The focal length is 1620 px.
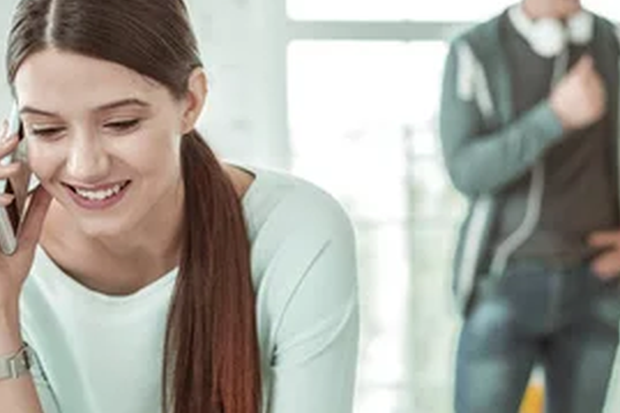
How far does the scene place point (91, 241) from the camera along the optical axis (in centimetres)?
178

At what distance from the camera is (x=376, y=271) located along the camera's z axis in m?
3.97

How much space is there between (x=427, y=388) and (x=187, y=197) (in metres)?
2.30

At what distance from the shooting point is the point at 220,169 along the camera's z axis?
175 cm

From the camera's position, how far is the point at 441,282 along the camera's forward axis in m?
3.97

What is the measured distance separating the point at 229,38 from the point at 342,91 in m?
0.31

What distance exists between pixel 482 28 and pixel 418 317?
73cm

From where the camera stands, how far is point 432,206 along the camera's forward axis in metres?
3.97

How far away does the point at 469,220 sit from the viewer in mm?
3732

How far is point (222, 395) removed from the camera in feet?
5.45

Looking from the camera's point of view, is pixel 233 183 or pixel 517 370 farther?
pixel 517 370

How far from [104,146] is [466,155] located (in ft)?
6.93

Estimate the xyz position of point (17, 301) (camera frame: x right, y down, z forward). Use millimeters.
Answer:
(-302, 98, 1665)

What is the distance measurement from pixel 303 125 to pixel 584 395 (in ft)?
3.06

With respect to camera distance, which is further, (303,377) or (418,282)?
(418,282)

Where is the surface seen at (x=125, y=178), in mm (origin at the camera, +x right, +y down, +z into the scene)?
(-186, -28, 1629)

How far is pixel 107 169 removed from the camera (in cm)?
161

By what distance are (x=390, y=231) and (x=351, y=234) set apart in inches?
89.1

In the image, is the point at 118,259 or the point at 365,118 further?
the point at 365,118

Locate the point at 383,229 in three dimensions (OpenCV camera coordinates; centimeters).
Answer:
(18, 6, 396)

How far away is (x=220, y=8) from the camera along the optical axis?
12.6 feet
